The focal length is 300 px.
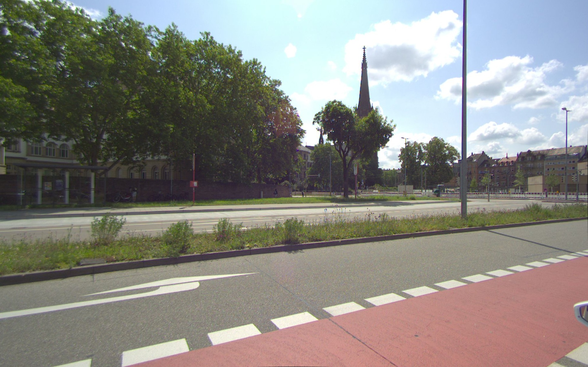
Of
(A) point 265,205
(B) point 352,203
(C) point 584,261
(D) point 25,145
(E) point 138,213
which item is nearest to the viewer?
(C) point 584,261

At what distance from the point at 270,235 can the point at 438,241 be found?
4378 mm

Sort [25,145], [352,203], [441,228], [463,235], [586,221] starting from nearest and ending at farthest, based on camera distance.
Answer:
[463,235] < [441,228] < [586,221] < [352,203] < [25,145]

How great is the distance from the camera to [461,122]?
39.7 feet

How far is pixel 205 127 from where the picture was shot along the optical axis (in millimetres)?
31149

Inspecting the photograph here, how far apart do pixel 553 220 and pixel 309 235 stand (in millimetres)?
12152

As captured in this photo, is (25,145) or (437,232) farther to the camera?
(25,145)

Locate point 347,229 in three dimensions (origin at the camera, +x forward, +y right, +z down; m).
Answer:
(8.48, 1.43, 1.17)

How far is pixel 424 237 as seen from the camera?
848 cm

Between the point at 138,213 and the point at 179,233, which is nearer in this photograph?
the point at 179,233

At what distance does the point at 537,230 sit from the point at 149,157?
52.3m

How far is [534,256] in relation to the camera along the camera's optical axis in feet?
21.2

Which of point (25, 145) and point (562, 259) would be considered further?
point (25, 145)

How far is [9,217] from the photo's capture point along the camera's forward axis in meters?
14.3

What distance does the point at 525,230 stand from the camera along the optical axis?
1016 centimetres

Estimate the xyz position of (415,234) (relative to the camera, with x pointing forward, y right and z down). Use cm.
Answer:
(884, 349, 138)

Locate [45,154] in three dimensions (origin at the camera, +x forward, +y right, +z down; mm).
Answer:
(54852, -45661, -5421)

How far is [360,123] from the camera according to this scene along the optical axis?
3356cm

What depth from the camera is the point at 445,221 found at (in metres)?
10.7

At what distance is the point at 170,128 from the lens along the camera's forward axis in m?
26.2

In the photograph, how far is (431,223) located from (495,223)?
10.9 feet

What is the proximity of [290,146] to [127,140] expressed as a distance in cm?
2296

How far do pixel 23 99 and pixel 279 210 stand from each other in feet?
66.2
